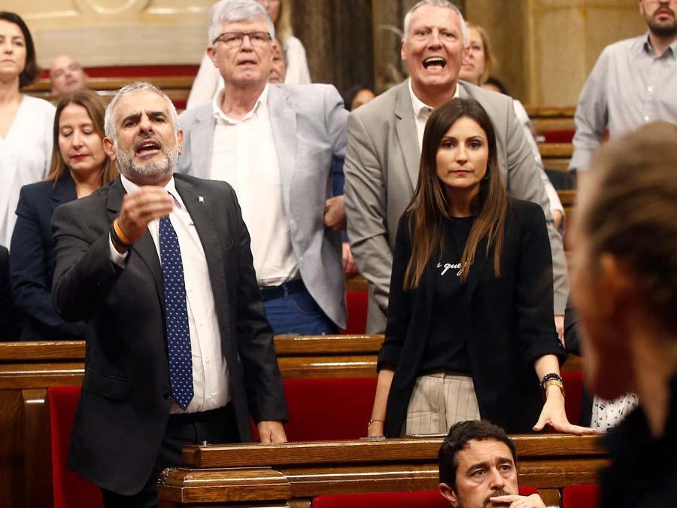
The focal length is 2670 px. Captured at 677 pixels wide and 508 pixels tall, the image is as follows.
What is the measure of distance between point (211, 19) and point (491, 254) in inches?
101

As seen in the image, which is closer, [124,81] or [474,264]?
[474,264]

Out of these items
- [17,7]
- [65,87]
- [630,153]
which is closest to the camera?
[630,153]

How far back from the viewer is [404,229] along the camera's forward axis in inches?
252

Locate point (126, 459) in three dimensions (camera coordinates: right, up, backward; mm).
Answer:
(-446, -432, -5626)

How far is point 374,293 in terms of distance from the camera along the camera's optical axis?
7499 mm

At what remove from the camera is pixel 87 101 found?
8126 millimetres

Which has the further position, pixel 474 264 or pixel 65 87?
pixel 65 87

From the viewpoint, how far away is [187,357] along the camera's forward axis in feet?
18.9

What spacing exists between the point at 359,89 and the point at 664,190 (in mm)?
10341

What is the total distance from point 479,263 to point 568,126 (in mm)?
8470

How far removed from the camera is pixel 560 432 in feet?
19.0

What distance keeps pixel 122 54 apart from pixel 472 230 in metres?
12.6

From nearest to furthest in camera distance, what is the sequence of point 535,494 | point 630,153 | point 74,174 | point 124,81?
point 630,153, point 535,494, point 74,174, point 124,81

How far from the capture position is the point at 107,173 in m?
8.00

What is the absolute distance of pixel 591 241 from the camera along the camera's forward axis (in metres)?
1.99

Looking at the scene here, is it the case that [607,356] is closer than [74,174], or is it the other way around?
[607,356]

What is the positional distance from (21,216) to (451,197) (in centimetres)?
177

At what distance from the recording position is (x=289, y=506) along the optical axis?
17.5 ft

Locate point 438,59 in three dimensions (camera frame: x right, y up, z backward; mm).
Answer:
(298, 583, -7993)

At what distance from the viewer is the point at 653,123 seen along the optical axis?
7.01ft

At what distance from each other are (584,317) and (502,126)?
5.63 metres

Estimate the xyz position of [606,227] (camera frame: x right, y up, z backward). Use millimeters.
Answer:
(197, 19, -1958)
